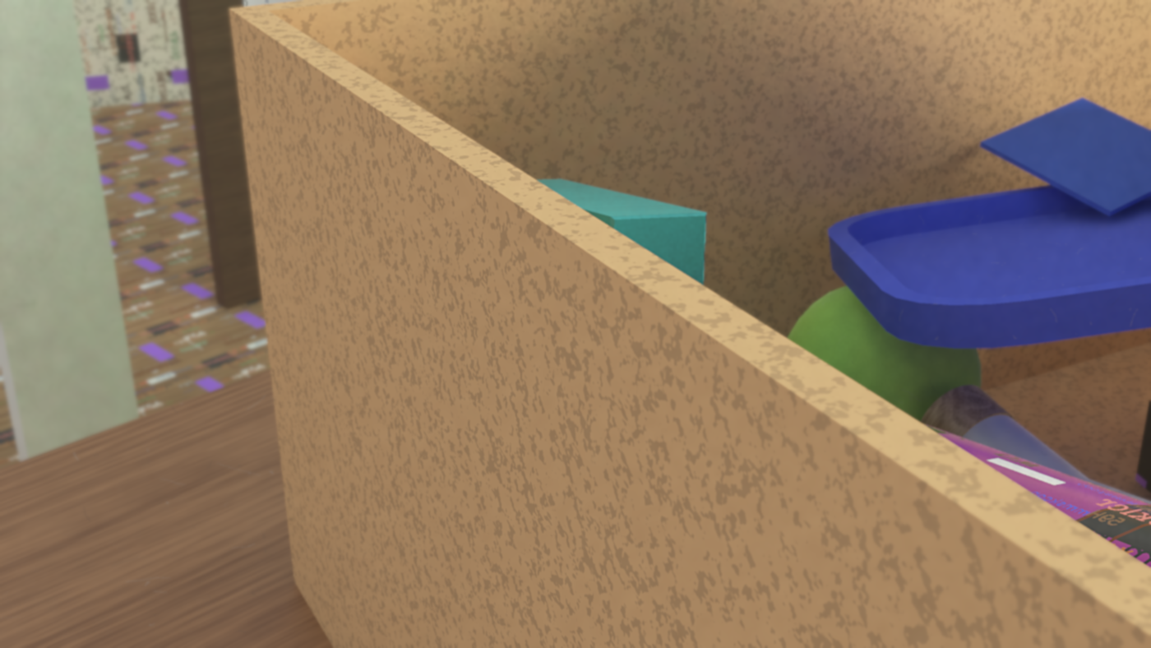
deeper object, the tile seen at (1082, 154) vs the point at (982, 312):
the tile seen at (1082, 154)
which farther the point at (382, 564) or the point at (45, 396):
the point at (45, 396)
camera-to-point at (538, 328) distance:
28.0 cm
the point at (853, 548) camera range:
19.7 cm
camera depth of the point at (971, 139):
61.0 cm
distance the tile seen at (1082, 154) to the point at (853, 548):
41.8 cm
